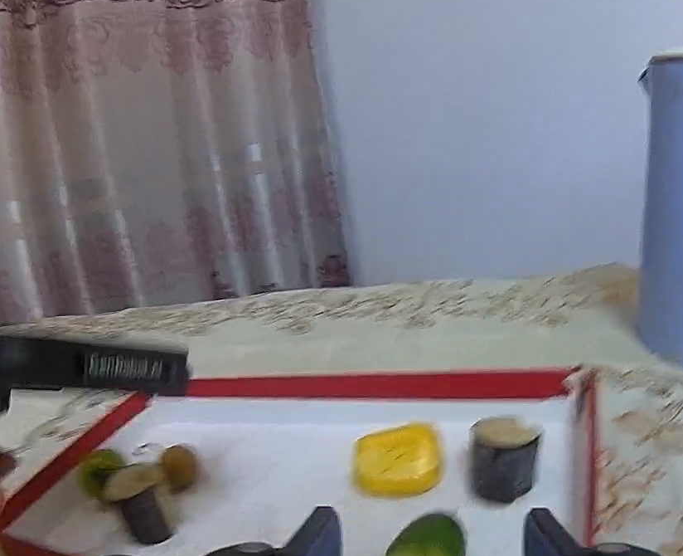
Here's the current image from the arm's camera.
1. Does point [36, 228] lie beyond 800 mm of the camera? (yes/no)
yes
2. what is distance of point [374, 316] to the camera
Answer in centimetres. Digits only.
59.6
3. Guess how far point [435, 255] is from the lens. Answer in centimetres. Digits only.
134.8
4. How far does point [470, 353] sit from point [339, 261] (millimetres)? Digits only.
1049
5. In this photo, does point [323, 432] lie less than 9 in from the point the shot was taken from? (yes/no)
no
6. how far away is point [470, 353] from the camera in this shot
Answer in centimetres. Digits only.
47.7
